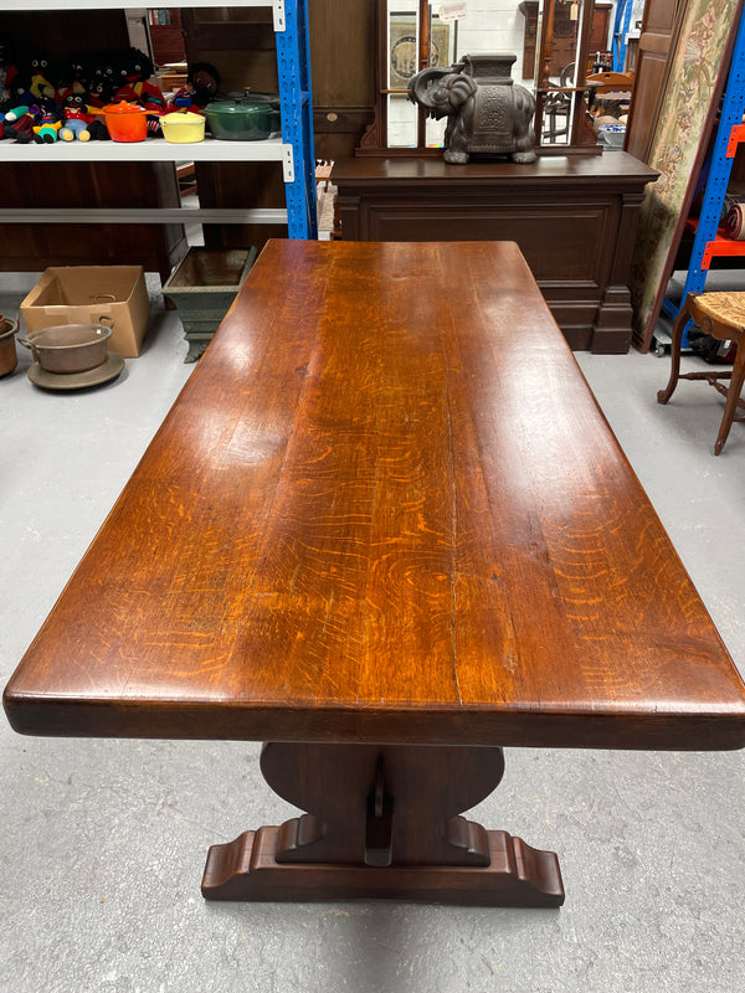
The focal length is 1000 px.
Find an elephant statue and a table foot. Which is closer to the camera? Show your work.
Elephant statue: pixel (478, 108), depth ~ 310.8 cm
Table foot: pixel (391, 881), depth ~ 184.3 cm
Comparison: 184.3 < 310.8
Closer: table foot
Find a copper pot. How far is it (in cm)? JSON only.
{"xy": [70, 346], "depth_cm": 308.6}
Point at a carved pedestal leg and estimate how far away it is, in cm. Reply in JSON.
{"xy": [384, 831], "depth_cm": 173.3}
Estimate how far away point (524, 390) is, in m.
1.848
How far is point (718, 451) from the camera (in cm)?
283.6
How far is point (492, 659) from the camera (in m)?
1.448
